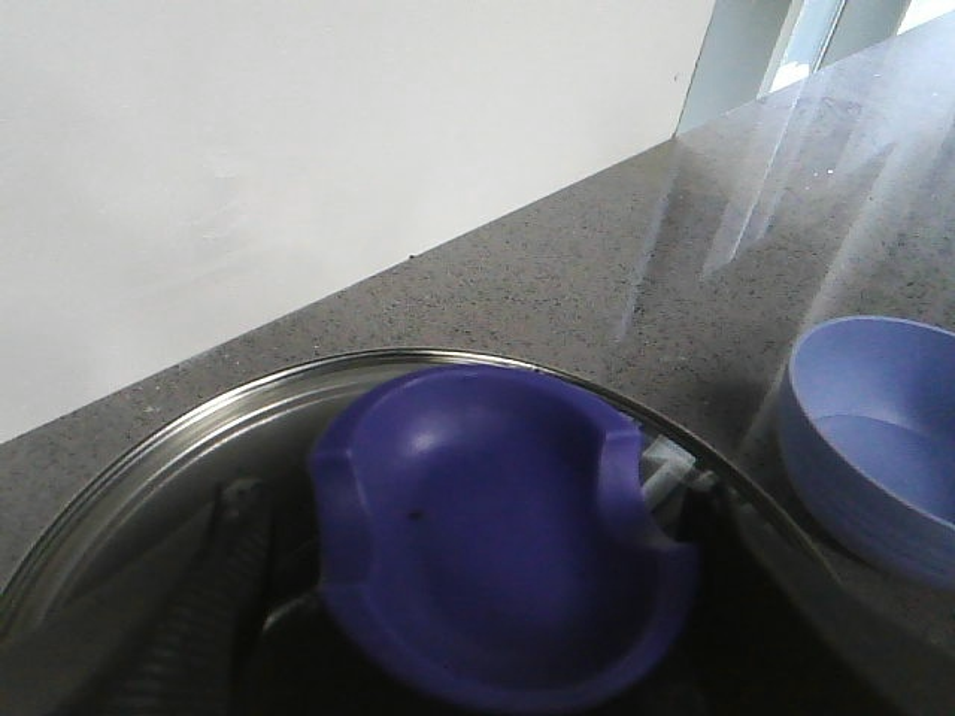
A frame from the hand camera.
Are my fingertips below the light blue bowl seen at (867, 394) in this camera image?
Yes.

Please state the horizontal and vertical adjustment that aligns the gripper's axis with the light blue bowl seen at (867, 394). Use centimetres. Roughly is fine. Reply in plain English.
To center the light blue bowl seen at (867, 394) on the tool axis, the gripper moves 21 cm right and 10 cm down.

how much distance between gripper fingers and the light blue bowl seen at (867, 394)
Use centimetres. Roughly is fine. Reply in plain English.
Straight-line range from the fingertips to the light blue bowl seen at (867, 394): 35 cm.

